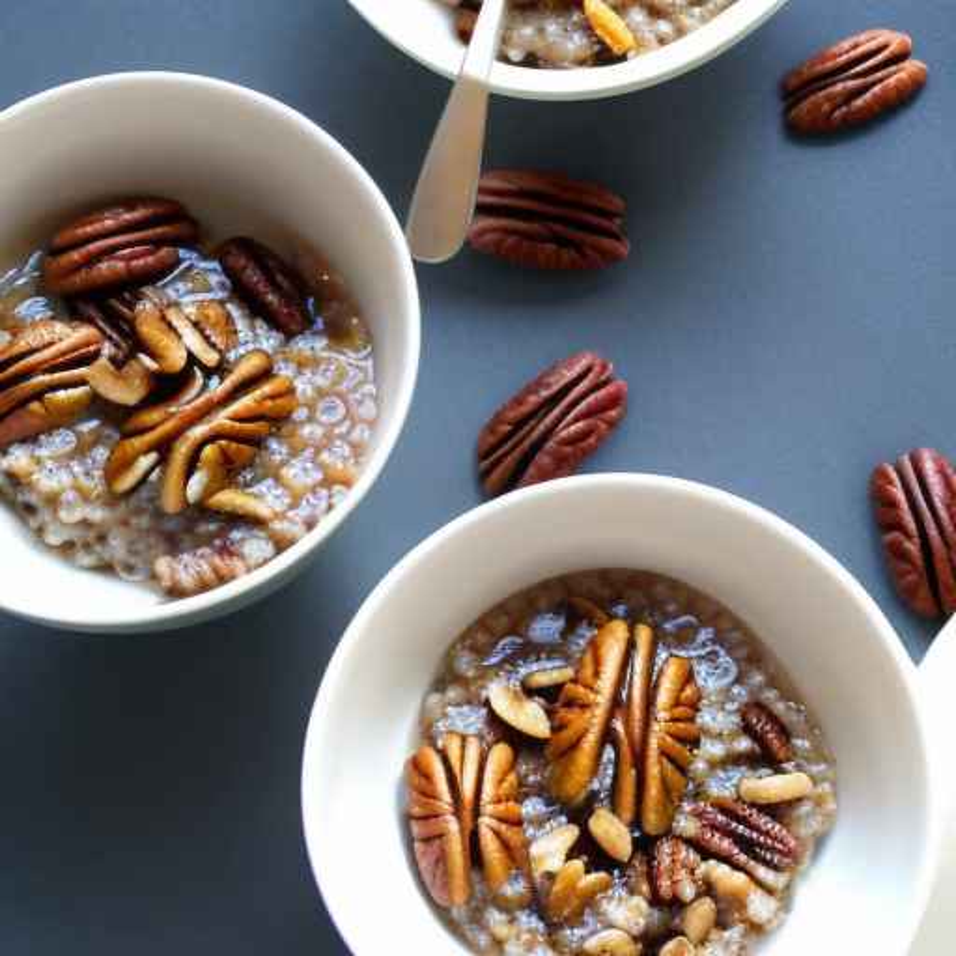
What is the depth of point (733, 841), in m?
0.446
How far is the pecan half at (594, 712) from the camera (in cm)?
44.2
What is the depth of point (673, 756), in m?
0.442
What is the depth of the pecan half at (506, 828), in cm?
43.6
